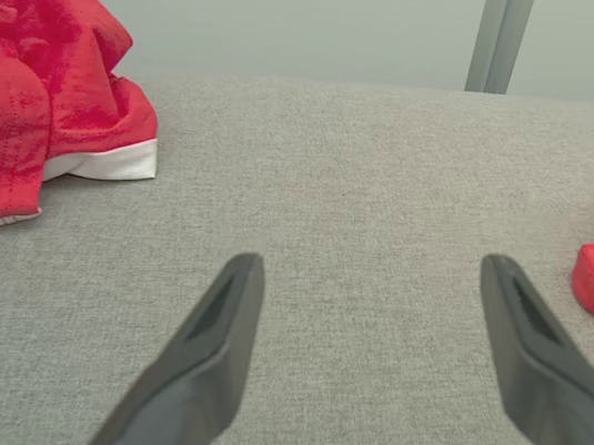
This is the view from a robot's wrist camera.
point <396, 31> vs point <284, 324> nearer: point <284, 324>
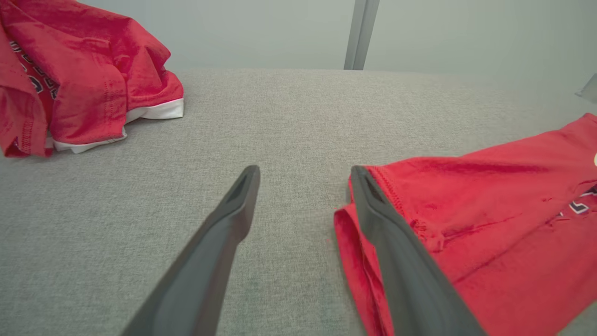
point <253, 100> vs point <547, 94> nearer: point <253, 100>
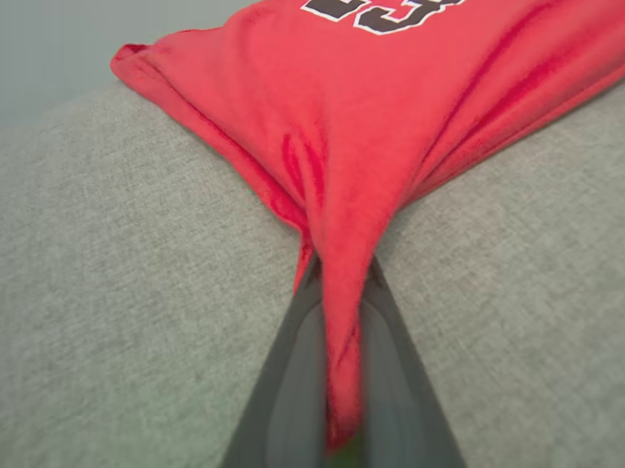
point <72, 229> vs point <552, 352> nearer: point <552, 352>
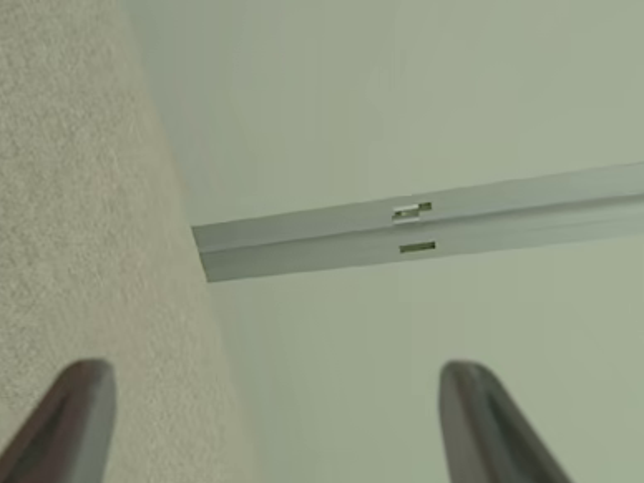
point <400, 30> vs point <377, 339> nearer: point <400, 30>
